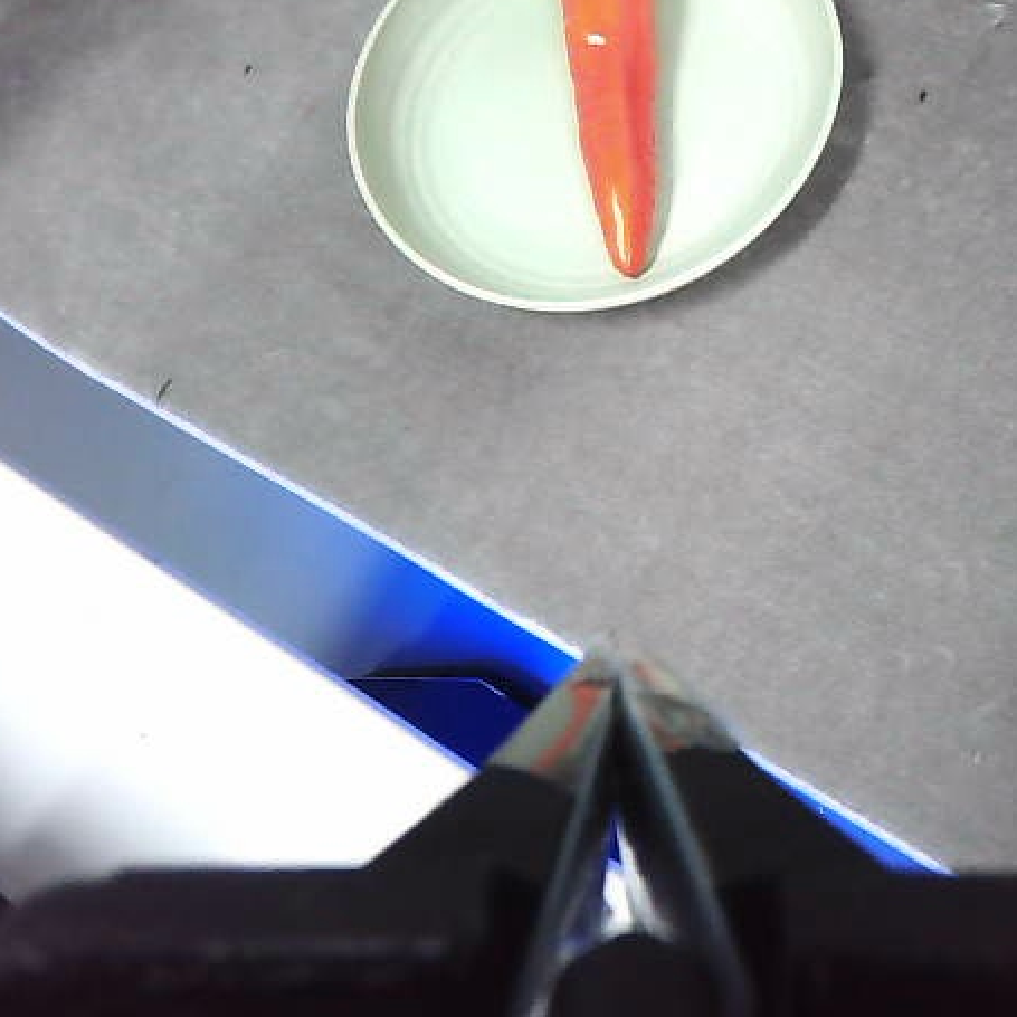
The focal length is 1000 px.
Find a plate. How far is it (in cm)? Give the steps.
Position in the image: (470, 173)
Opposite edges: (347, 127), (830, 127)
Apparent size = 830 - 347 = 483 px
Physical size ≈ 19.0 cm
Distance from the camera = focal length · physical size / apparent size = 1000 · 19.0 / 483 = 39.3 cm
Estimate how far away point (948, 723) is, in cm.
32.3
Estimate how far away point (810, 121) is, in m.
0.378
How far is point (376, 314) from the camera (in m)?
0.405
